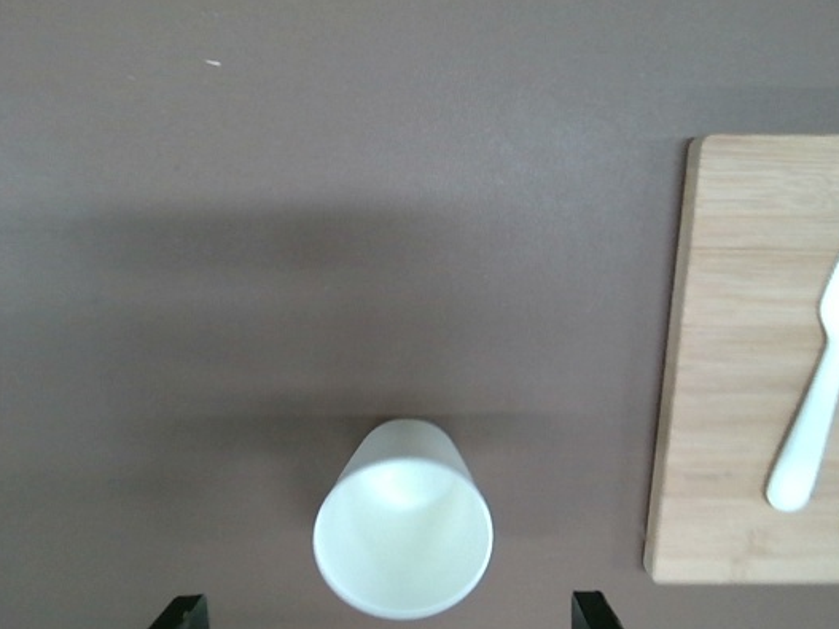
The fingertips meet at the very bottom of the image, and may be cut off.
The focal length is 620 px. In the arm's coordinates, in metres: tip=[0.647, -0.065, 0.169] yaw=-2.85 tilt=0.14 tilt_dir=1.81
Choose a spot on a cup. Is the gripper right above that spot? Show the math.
Cup: pixel (400, 570)
Spot straight below the gripper: (404, 454)
Gap right in the picture ≈ -0.004 m
Gap up in the picture ≈ -0.058 m
Picture right, in the arm's axes = (cos(yaw), sin(yaw)) = (cos(-2.85), sin(-2.85)) = (-0.958, -0.287)
Picture up, in the arm's axes = (-sin(yaw), cos(yaw)) = (0.287, -0.958)
Move = gap right × picture right + gap up × picture up = -0.004 × (-0.958, -0.287) + (-0.058) × (0.287, -0.958) = (-0.013, 0.057) m
New position = tip + move = (0.647, -0.065) + (-0.013, 0.057) = (0.634, -0.008) m
Length of the move = √((-0.013)² + 0.057²) = 0.058 m
Lined up (within 0.02 m)? 0.058 ≥ 0.02, so no
